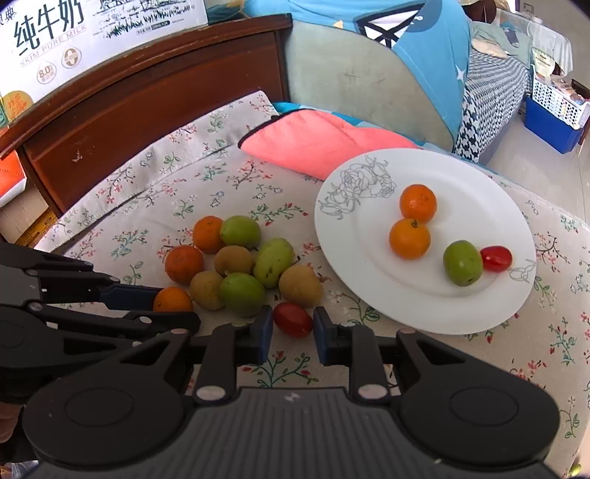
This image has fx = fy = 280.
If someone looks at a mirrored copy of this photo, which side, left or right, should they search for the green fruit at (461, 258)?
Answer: left
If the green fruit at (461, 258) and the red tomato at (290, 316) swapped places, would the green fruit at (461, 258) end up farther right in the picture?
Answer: no
